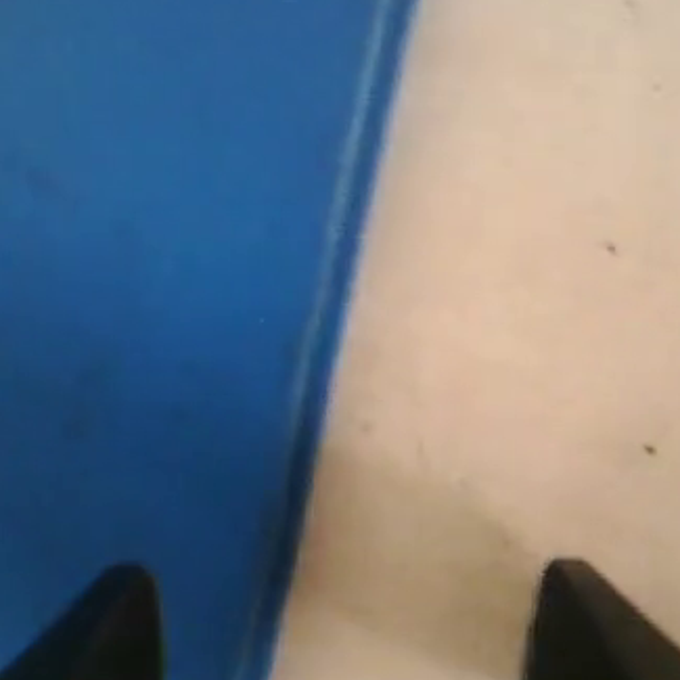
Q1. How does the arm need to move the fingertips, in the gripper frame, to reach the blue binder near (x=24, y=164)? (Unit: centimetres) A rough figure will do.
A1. left: 5cm, then up: 4cm, then forward: 6cm

